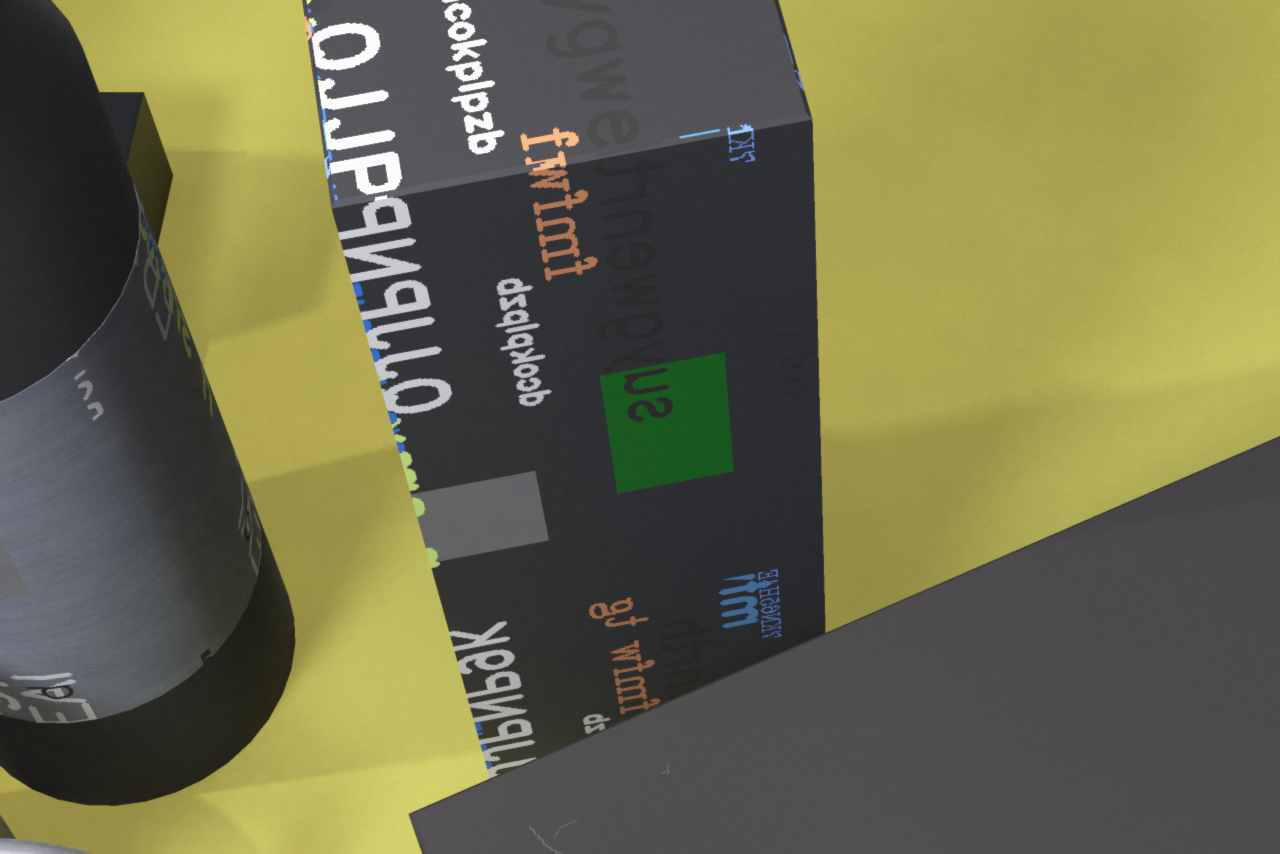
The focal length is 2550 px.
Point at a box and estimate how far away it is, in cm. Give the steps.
Pixel: (588, 335)
Endpoints: (382, 391), (817, 329)
Apparent size = √((817 − 382)² + (391 − 329)²) = 439 px
Physical size ≈ 7.4 cm
Depth = focal length × physical size ÷ apparent size = 2550 × 7.4 ÷ 439 = 43.0 cm
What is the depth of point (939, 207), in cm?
63.4
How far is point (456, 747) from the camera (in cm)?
56.0
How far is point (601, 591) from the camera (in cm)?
48.9
